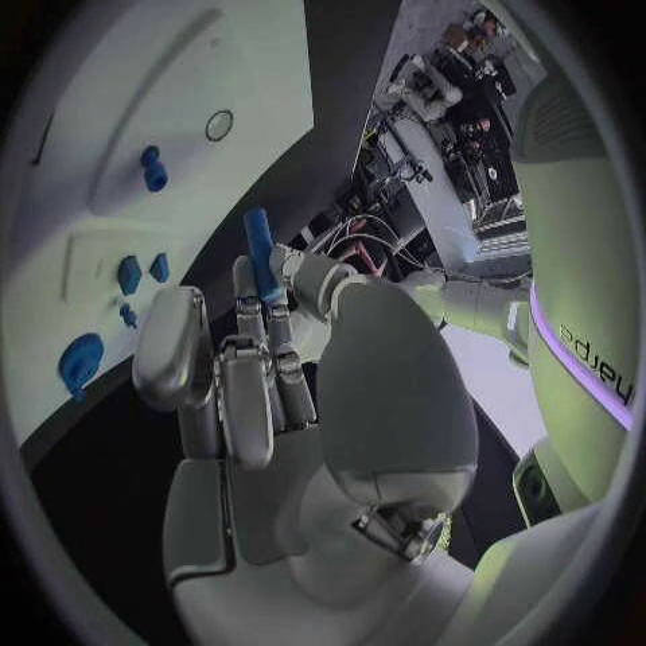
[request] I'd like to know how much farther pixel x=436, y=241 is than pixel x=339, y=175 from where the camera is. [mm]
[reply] 2209
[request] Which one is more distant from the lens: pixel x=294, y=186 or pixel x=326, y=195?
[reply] pixel x=326, y=195
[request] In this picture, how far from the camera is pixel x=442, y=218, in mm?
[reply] 2441
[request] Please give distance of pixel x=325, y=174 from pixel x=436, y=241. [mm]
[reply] 3144
